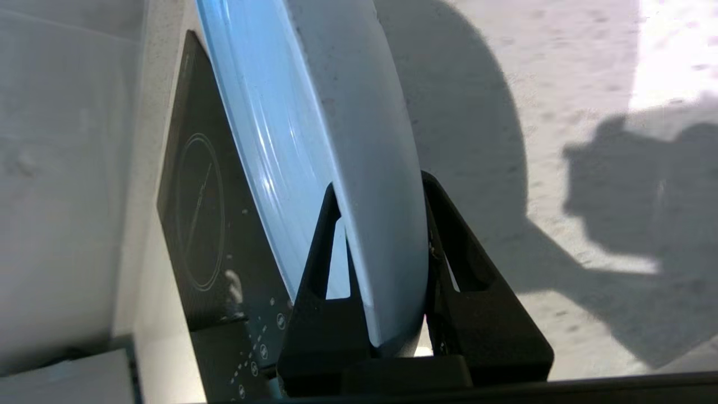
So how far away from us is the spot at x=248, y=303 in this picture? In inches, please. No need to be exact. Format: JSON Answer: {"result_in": 13}
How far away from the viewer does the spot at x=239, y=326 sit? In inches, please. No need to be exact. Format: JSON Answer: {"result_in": 14}
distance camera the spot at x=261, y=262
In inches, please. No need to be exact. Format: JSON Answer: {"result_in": 12}
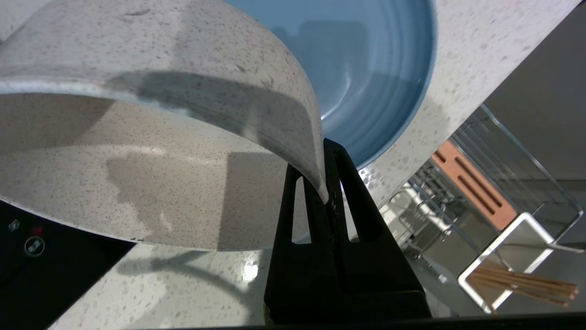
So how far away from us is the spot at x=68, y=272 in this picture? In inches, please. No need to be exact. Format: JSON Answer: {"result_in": 8}
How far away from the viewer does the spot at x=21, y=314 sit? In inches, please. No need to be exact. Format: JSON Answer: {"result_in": 8}
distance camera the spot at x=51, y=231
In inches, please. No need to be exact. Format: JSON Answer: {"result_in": 8}
